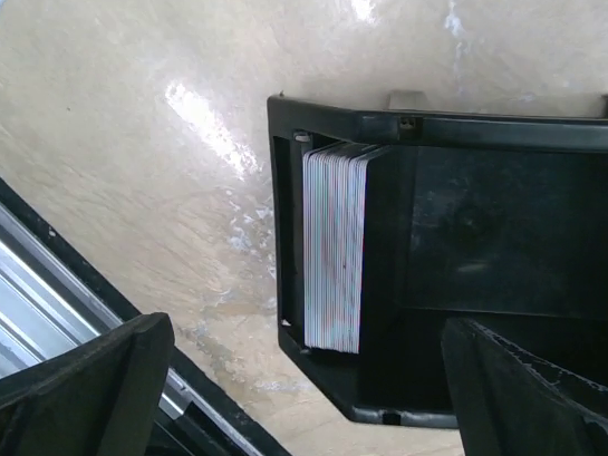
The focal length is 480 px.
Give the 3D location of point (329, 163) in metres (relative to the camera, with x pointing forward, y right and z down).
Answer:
(0.174, 0.010, -0.023)

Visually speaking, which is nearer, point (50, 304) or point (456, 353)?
point (456, 353)

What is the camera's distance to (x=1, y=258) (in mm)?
284

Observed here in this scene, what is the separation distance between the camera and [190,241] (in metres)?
0.261

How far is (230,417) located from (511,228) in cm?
20.4

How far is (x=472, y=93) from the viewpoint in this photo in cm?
20.9

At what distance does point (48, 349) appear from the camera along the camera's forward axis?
0.989 ft

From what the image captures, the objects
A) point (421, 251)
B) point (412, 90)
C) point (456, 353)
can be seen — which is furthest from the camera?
point (421, 251)

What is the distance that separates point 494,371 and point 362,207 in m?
0.089

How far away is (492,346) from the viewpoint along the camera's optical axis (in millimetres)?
109

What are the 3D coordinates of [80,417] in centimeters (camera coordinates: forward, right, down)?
(9.4, -4.4, 3.7)

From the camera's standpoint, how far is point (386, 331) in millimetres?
230

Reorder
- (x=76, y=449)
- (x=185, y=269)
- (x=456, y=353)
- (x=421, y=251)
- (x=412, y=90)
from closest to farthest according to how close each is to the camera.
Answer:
(x=76, y=449), (x=456, y=353), (x=412, y=90), (x=421, y=251), (x=185, y=269)

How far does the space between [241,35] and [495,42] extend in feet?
0.364

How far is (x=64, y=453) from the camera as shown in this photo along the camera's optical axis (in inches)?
3.48

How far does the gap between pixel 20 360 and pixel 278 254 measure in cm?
20.8

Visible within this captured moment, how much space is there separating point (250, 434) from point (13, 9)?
264 millimetres

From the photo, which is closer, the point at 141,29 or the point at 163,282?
the point at 141,29

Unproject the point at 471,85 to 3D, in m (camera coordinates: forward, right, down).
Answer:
(0.209, 0.074, -0.063)

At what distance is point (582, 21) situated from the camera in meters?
0.192

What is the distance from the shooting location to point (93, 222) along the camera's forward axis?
26.7 centimetres
